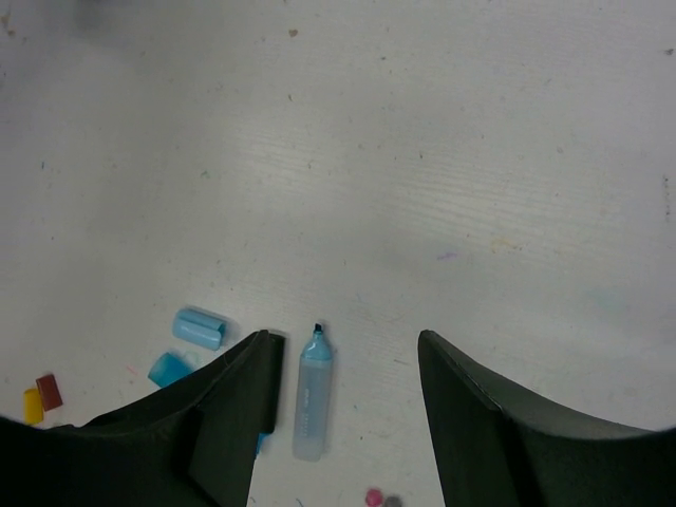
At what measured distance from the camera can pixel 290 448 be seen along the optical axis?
32.3 centimetres

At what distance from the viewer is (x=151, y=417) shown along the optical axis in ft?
0.255

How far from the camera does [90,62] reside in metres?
0.345

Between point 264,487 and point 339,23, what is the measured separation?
1.179 ft

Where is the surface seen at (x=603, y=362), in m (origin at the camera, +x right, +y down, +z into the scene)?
(0.170, 0.068, 0.271)

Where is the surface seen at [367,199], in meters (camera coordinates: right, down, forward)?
(0.015, -0.044, 0.300)

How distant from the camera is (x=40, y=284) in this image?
368 mm

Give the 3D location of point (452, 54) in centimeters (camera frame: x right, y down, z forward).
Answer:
(7.3, -14.1, 28.2)

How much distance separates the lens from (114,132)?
0.343m

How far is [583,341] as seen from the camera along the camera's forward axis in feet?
0.896

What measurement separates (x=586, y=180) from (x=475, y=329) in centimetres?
12.2

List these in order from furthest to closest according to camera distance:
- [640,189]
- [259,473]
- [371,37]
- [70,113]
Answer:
1. [70,113]
2. [259,473]
3. [371,37]
4. [640,189]

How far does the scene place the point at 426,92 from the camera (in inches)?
11.31

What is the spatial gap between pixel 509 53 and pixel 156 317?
33.2 cm

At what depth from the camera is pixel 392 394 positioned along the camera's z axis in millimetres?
303

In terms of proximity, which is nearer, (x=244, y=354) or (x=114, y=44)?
(x=244, y=354)

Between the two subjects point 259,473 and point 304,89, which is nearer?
point 304,89

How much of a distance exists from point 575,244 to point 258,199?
0.226 meters

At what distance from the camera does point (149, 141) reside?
33.6 cm

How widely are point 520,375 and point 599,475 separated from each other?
26.2cm

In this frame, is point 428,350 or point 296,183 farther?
point 296,183

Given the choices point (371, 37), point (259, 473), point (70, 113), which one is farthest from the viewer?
point (70, 113)

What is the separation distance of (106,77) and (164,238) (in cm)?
14.4
